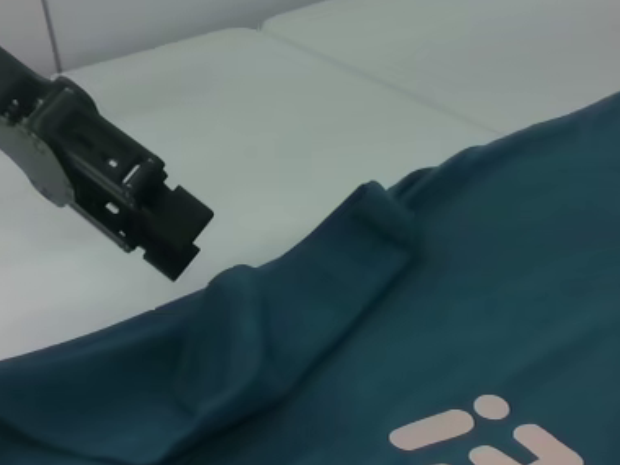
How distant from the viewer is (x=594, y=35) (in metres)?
0.774

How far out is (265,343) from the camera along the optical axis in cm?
45.6

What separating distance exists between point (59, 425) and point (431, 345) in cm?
16.5

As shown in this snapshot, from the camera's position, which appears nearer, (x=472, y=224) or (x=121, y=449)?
(x=121, y=449)

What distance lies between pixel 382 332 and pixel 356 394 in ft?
0.144

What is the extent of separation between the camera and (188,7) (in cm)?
87.6

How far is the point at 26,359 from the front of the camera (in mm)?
444

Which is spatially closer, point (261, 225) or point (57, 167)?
point (57, 167)

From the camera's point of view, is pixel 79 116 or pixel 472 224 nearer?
pixel 79 116

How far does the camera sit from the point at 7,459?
1.328ft

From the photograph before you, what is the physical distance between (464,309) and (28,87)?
22.2cm

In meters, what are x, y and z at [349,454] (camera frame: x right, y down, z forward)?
(0.015, 0.086, 0.390)

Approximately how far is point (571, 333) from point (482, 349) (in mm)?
40

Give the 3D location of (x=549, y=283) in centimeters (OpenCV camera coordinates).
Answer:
(11.4, 2.4, 48.1)

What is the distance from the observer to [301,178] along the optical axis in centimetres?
60.7

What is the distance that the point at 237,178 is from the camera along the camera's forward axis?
61.6 cm

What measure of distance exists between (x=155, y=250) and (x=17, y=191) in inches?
10.58

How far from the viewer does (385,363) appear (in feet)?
1.436

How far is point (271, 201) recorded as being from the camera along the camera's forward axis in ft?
1.920

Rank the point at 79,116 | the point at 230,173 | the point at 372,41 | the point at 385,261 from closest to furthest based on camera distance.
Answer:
the point at 79,116 < the point at 385,261 < the point at 230,173 < the point at 372,41

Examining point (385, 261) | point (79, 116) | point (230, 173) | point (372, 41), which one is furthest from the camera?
point (372, 41)

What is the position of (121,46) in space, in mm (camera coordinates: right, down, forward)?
(-166, -164, 857)

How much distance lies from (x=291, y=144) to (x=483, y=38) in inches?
8.94
